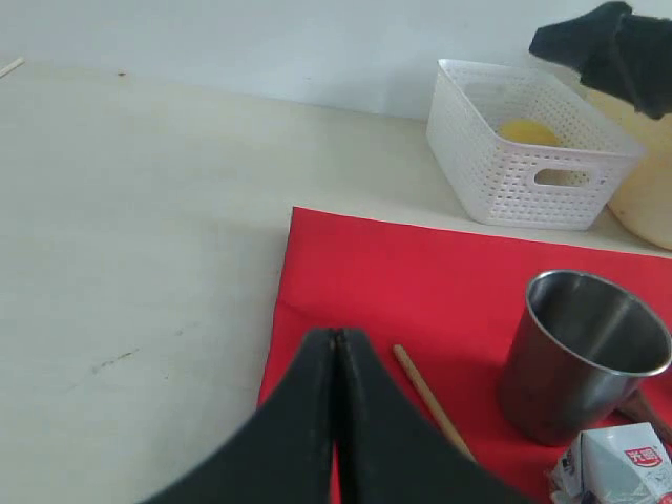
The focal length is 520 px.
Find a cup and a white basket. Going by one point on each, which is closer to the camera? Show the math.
Cup: at (589, 341), depth ~ 31.9 cm
White basket: at (498, 183), depth ~ 46.0 cm
Comparison: 31.9 < 46.0
Answer: cup
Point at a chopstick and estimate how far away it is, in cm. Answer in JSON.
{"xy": [412, 372], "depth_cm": 32.6}
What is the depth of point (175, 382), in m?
0.306
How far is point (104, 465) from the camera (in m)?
0.262
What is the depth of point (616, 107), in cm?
55.1
